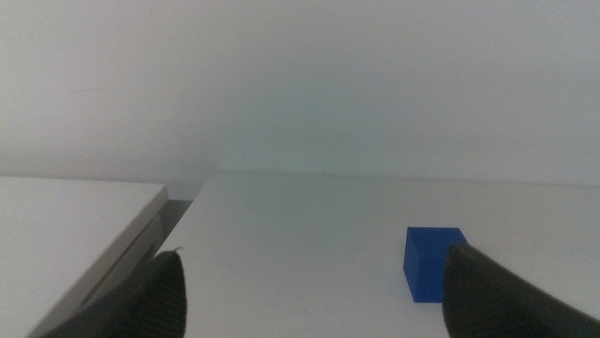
Quick one: fingertip distance to the blue cube (inches)? Digits only.
Answer:
12.1
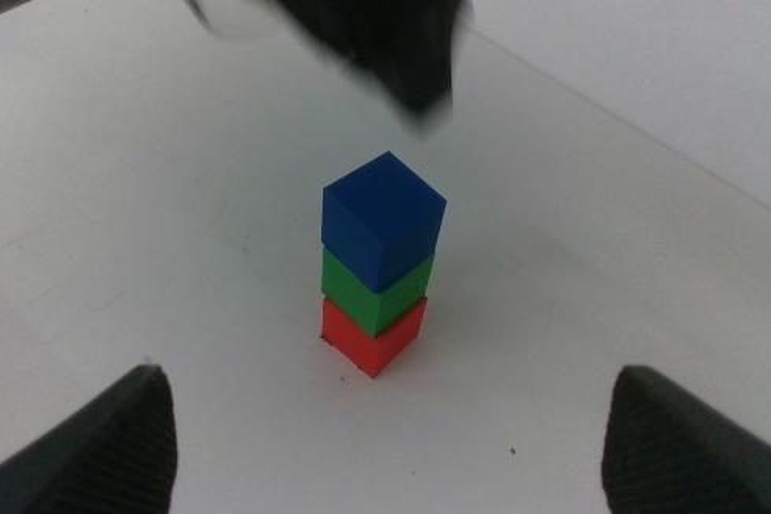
Quick one: fingertip distance to the green cube at (375, 309) (inches)? Digits only.
Answer:
12.3
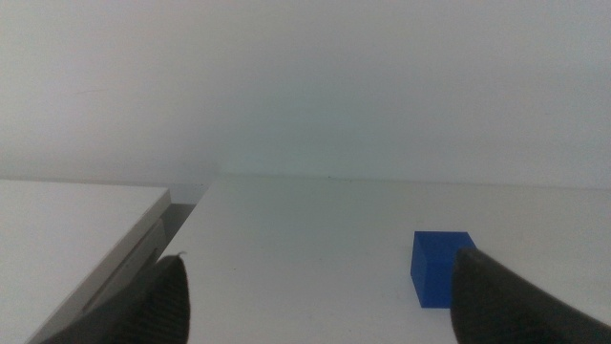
Quick one: fingertip distance to the blue cube (inches)? Digits only.
Answer:
12.1
